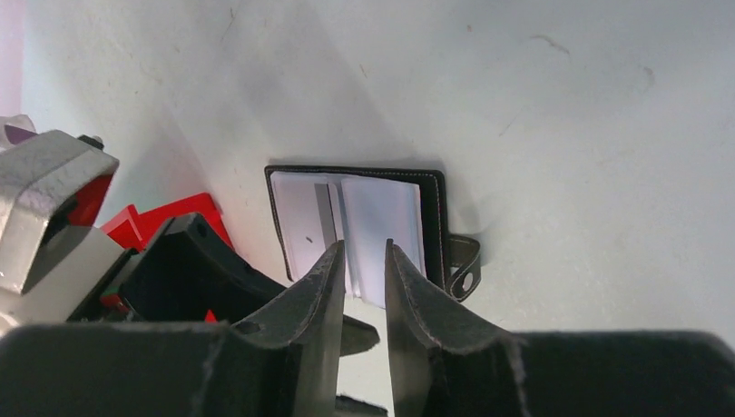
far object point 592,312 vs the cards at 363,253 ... the cards at 363,253
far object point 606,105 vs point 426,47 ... point 426,47
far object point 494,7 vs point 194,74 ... point 194,74
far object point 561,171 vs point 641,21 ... point 561,171
